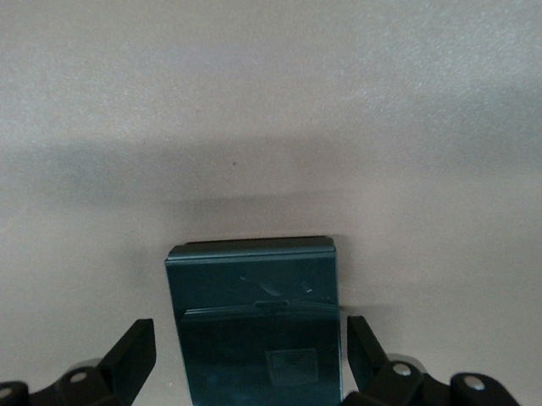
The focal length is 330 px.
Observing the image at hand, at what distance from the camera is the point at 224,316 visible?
0.453 feet

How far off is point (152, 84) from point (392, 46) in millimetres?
96

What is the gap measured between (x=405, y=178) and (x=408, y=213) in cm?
1.5

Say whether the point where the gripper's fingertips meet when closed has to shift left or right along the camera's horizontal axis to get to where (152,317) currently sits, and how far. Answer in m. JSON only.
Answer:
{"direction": "left", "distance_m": 0.049}

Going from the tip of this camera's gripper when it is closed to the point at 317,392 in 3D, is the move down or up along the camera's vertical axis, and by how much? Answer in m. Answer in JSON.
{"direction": "down", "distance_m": 0.025}

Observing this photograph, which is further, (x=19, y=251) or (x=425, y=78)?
(x=19, y=251)

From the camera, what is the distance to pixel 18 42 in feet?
0.436

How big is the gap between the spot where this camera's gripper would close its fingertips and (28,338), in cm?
11.8

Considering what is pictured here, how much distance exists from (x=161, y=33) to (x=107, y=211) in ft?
0.264

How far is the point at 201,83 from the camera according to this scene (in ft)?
0.433

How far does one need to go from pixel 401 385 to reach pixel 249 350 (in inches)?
2.64

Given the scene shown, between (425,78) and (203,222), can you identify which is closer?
(425,78)

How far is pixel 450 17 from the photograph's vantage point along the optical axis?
0.391ft

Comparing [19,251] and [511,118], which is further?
[19,251]

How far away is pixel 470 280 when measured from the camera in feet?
0.472

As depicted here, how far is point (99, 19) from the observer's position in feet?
0.422

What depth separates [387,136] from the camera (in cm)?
13.1

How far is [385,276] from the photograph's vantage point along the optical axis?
0.147 meters

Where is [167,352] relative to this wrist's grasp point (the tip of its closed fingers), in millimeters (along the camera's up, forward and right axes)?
(-16, 2, -43)

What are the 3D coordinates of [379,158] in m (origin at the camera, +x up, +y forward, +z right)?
(0.019, 0.134, 0.044)

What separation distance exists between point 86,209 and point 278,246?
0.295ft

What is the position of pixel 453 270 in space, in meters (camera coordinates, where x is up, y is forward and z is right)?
(-0.029, 0.143, 0.079)

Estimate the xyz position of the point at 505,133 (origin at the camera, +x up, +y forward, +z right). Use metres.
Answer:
(0.028, 0.128, 0.091)

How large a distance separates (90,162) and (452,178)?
0.155 metres

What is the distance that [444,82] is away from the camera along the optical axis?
12.5 cm
